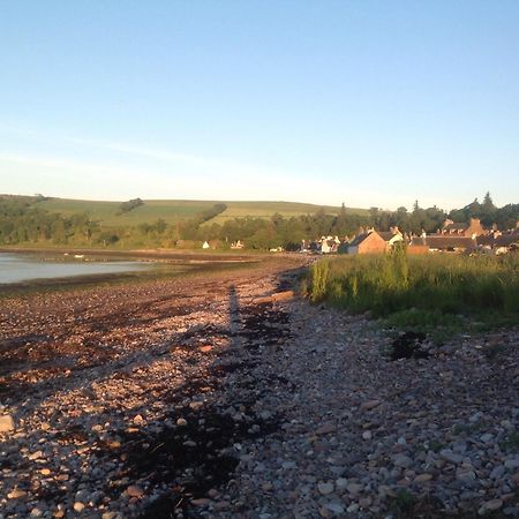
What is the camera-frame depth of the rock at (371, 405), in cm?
794.3
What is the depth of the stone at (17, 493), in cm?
627.3
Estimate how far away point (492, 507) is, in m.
4.39
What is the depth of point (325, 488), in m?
5.46
